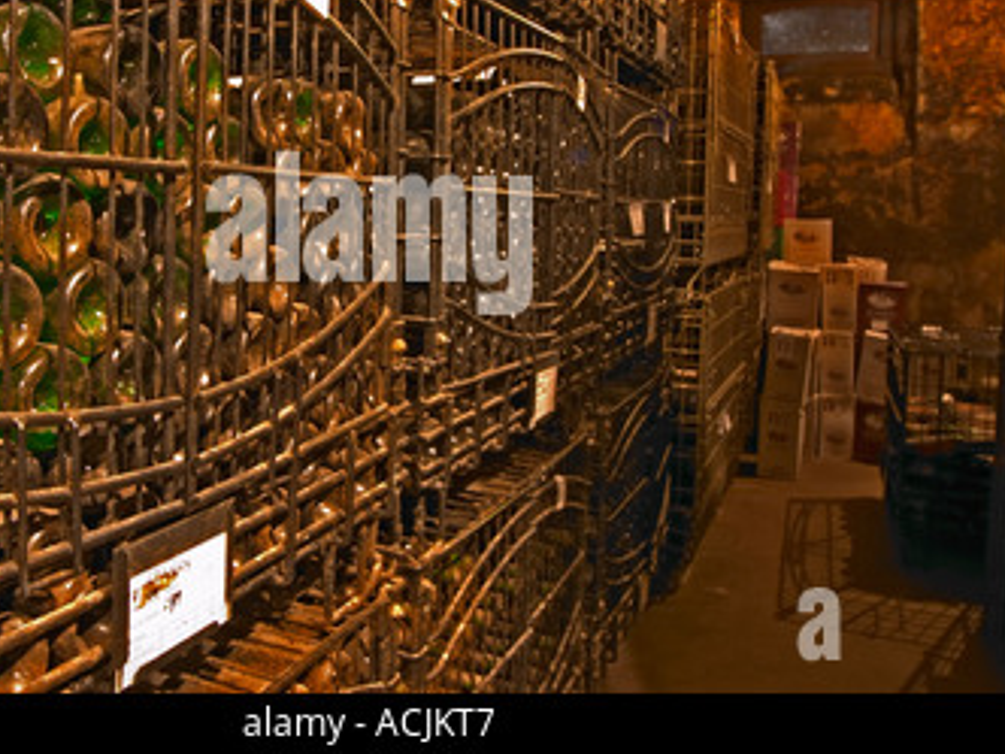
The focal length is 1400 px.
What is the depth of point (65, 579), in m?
1.032
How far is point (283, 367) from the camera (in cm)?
122.7
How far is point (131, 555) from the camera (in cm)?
105.8
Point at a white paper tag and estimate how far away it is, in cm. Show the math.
Location: (174, 601)
Endpoints: (122, 679), (225, 534)
Apparent span = √((225 - 122)² + (679 - 534)²) = 178 px
Physical span ≈ 14.0 cm
Distance from the camera = focal length · physical span / apparent span = 1400 · 14.0 / 178 = 110.1 cm
